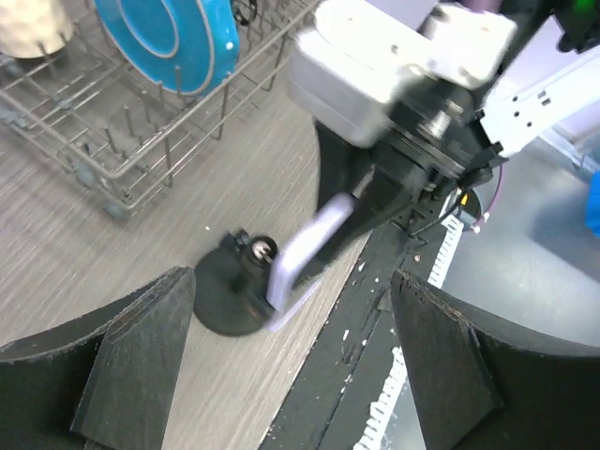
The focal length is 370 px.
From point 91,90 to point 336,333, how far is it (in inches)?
17.57

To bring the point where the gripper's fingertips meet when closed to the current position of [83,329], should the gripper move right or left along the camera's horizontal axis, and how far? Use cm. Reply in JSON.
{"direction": "left", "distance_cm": 4.5}

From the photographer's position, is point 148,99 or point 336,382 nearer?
point 336,382

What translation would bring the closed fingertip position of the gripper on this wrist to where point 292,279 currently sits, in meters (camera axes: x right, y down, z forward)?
(-0.001, 0.013, 0.071)

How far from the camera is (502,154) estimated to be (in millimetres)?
436

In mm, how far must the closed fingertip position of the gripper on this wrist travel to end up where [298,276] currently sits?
77

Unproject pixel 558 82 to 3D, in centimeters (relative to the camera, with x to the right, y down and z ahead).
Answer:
(27.6, -15.5, 39.1)

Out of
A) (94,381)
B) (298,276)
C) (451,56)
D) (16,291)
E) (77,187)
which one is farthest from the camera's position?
(77,187)

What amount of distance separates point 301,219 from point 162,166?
19.4 centimetres

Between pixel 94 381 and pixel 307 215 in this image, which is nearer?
pixel 94 381

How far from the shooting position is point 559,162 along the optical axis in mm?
690

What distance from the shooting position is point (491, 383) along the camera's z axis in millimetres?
70

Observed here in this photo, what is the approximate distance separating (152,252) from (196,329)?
0.344 ft

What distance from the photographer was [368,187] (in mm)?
204

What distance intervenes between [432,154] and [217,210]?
34.7 cm

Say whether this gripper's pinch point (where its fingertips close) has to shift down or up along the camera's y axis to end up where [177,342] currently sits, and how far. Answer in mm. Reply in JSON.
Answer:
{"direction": "down", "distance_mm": 20}

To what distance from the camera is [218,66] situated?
1.241ft

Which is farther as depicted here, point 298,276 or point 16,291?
point 16,291

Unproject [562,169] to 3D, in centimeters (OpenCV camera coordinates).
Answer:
(49.5, -10.9, 68.8)

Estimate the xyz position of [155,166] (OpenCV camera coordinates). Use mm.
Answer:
(-185, -77, 466)

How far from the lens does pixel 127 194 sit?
0.45 metres

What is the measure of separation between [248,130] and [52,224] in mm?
272

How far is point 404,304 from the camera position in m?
0.13

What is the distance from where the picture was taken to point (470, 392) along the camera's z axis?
0.08 metres

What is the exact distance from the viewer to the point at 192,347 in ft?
1.36

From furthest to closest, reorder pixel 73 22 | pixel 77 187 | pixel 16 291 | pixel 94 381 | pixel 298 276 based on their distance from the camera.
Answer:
pixel 73 22
pixel 77 187
pixel 16 291
pixel 298 276
pixel 94 381

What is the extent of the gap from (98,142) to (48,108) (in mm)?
74
